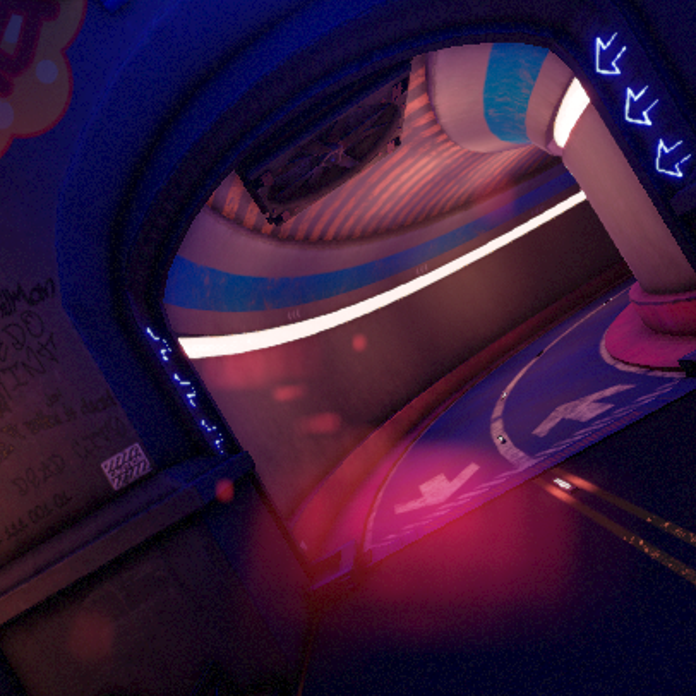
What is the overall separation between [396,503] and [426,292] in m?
26.2

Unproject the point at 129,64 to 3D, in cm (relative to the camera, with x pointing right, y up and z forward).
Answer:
(-426, 541, 1092)

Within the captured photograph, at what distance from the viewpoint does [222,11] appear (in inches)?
466

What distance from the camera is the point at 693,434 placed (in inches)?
437

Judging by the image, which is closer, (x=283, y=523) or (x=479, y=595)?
(x=479, y=595)

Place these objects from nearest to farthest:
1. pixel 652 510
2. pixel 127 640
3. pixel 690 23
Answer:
pixel 652 510, pixel 127 640, pixel 690 23

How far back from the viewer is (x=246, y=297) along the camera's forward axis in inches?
941

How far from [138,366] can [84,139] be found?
15.5ft

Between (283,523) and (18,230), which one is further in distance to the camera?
(283,523)

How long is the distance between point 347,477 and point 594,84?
16.3 m

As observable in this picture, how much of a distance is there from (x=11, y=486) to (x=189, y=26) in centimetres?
993

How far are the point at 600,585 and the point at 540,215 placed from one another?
4765cm

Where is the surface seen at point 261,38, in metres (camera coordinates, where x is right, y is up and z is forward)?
(-2.05, 7.00, 13.31)

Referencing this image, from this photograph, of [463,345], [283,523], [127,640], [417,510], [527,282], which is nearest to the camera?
[127,640]

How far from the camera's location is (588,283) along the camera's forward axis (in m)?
49.9

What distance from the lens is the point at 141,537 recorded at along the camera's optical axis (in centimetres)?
952

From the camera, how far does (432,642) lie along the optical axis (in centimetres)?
847

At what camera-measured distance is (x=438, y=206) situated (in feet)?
132

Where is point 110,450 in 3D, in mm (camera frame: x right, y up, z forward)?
(-4712, -2041, 10335)

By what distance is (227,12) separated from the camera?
12.0m

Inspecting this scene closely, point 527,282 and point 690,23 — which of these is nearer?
point 690,23

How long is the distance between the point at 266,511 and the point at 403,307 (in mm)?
28045

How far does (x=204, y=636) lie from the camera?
31.7 ft
